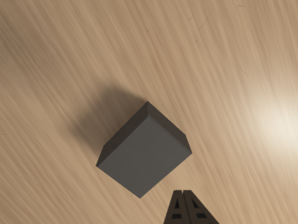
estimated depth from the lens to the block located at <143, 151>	17 centimeters.
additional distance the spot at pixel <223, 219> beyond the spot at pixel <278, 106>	5 centimeters.
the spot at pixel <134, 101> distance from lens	19 centimeters.
